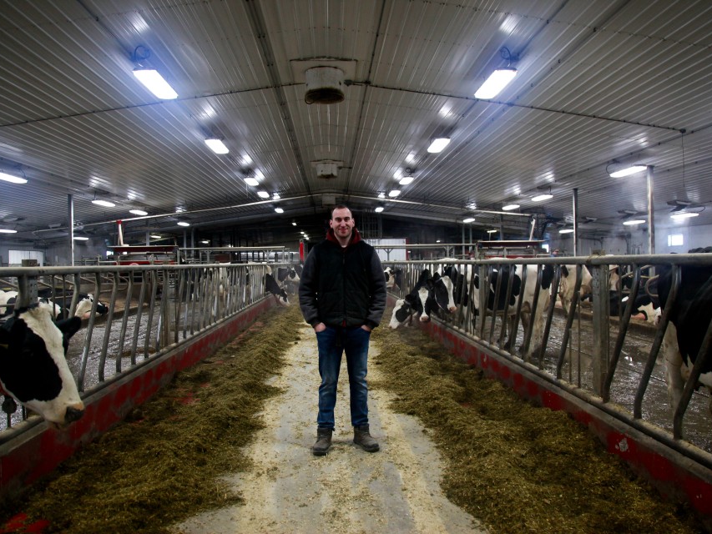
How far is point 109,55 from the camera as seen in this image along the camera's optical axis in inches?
249

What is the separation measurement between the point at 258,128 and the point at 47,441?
879 centimetres

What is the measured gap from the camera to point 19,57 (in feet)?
20.0

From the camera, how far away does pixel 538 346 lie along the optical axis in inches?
243

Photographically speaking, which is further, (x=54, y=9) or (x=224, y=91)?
(x=224, y=91)

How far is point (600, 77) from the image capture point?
703 cm

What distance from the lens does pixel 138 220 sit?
74.4 ft

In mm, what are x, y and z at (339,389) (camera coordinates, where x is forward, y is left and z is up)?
(4768, 188, -1385)

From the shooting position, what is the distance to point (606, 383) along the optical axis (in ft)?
9.90

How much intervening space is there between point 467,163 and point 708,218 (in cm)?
1484

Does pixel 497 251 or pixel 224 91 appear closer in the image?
pixel 224 91

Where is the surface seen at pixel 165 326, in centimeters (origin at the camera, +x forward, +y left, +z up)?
(520, 234, -73)

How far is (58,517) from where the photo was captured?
2290 mm

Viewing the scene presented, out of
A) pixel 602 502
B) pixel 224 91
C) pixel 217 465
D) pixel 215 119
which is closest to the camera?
pixel 602 502

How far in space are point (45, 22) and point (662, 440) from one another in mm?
7724

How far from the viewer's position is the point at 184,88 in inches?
303

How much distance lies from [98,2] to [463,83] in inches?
222

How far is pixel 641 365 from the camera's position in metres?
5.88

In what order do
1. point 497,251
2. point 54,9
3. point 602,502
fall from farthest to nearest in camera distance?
point 497,251
point 54,9
point 602,502

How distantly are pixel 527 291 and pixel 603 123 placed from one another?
498 centimetres

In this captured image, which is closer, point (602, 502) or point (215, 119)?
point (602, 502)

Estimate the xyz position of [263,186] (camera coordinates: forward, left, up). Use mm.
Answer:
(17137, 3761, 3276)

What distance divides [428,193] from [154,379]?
15780 mm
